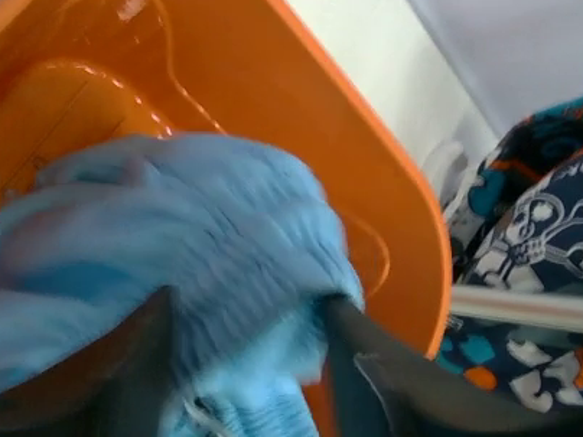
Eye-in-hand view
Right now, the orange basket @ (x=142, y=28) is 21.2 cm from the gripper tips.
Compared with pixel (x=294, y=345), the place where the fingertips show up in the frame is higher.
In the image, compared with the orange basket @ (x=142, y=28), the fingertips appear lower.
